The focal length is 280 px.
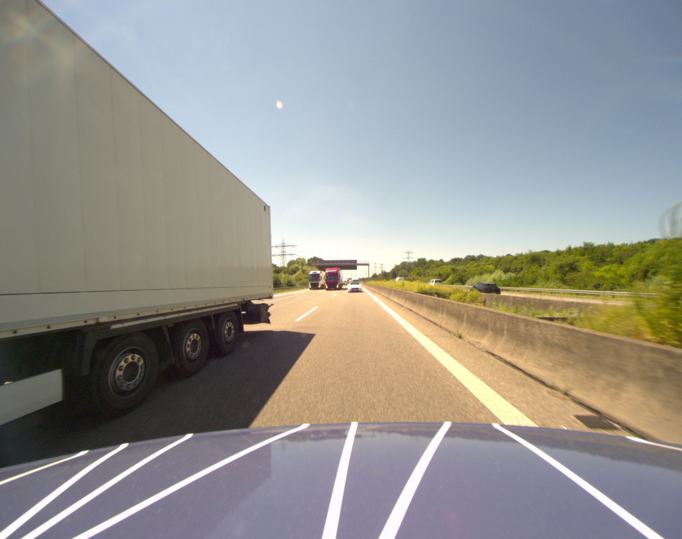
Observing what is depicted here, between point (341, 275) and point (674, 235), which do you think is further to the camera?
point (341, 275)

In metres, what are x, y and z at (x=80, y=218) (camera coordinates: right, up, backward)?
(-2.60, 0.50, -2.91)

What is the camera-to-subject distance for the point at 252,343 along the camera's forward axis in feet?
25.2

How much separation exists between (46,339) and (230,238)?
396 centimetres

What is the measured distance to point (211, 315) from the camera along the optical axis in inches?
209

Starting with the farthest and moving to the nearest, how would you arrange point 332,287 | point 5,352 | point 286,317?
1. point 332,287
2. point 286,317
3. point 5,352

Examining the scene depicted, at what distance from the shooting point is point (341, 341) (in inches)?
293

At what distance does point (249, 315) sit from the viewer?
761 cm

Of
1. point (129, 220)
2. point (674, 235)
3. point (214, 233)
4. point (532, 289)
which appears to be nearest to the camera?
point (674, 235)

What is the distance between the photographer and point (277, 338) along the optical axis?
8203mm

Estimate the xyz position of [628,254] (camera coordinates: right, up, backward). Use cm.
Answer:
(6288, 336, -5746)

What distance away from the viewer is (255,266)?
763cm

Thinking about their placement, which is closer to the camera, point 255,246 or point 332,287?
point 255,246

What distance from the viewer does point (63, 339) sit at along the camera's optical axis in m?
2.62

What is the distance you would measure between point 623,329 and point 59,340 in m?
9.62

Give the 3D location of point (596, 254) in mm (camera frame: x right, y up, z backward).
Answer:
(63388, 3604, -65331)

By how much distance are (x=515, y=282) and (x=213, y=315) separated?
50.6 meters

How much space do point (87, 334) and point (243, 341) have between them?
529 cm

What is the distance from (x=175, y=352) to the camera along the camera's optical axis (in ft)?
14.1

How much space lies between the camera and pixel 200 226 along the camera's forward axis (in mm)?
5078

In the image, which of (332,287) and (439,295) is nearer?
(439,295)

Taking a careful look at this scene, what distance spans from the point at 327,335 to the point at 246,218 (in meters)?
4.01

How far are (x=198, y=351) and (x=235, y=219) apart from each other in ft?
9.99
